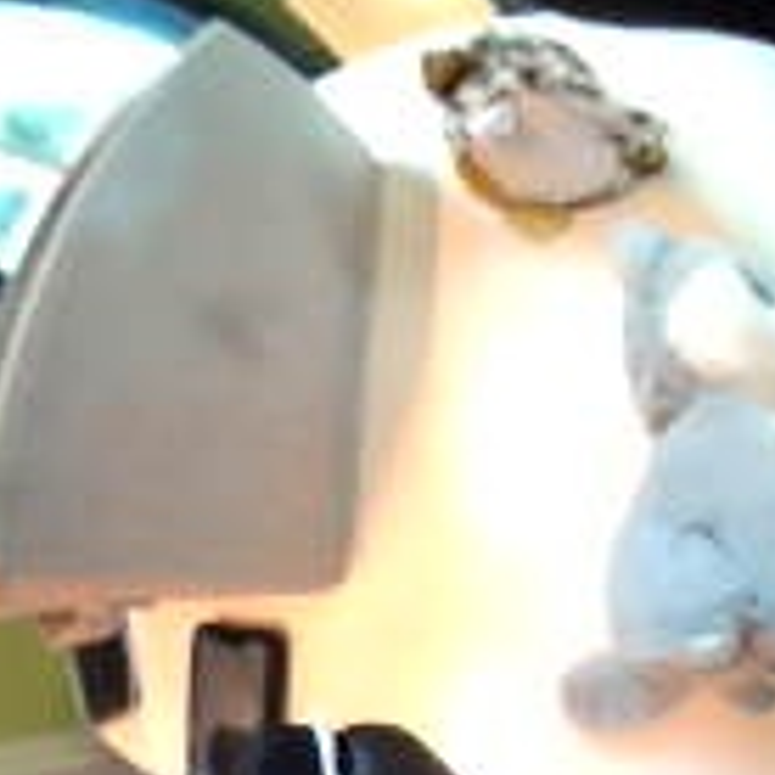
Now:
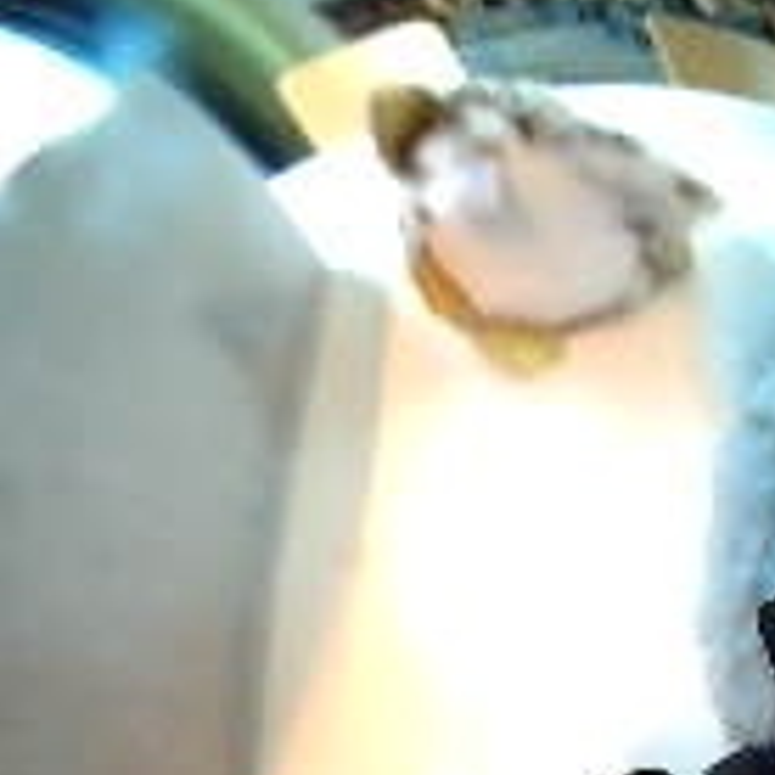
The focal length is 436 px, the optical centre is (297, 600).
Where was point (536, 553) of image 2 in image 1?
[550, 358]
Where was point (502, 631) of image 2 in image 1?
[528, 410]
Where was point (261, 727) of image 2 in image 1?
[353, 497]
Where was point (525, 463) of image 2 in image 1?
[541, 300]
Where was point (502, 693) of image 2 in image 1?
[530, 450]
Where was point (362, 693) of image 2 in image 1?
[430, 461]
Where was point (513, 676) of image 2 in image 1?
[537, 439]
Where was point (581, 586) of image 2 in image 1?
[582, 379]
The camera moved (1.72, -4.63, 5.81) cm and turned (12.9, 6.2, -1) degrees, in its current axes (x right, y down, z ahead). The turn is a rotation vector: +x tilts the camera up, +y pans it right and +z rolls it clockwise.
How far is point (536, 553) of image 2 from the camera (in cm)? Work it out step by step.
Match in image 1: (550, 358)
Lens distortion: too large to triangulate
Depth ≈ 11.5 cm
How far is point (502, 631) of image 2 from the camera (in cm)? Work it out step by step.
Match in image 1: (528, 410)
Lens distortion: too large to triangulate
Depth ≈ 11.6 cm
